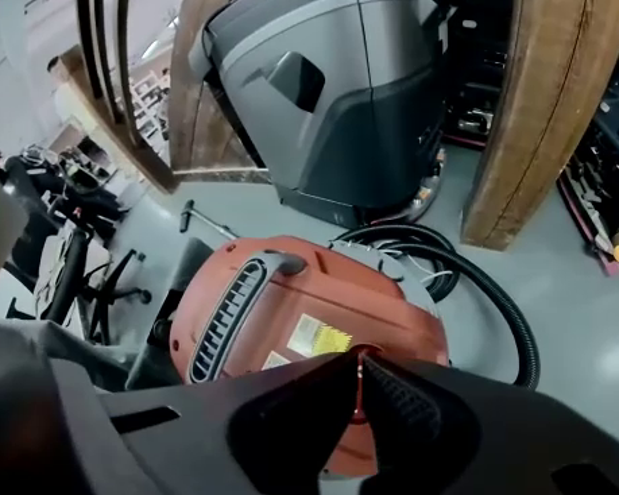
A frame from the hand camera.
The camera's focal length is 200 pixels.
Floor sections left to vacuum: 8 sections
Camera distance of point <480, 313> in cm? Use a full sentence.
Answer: From where the picture was taken, point <480, 313> is about 43.5 cm away.
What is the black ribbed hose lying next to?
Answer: The black hose is lying on the floor next to the red machine.
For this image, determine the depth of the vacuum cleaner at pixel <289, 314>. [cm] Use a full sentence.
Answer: The estimated depth of the vacuum cleaner at pixel <289, 314> from the camera is 17.4 cm.
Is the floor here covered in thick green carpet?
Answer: No, it's a smooth grey floor.
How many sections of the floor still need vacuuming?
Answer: 8 sections
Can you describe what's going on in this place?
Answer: This looks like a workshop with a smooth grey floor and thick wooden posts. A red machine with a black hose sits under the gripper, and a large grey machine stands behind it. Office chairs and clutter can be seen off to the left.
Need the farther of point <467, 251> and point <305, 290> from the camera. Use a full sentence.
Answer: Comparing point <467, 251> with point <305, 290>, the object at greater depth is point <467, 251>.
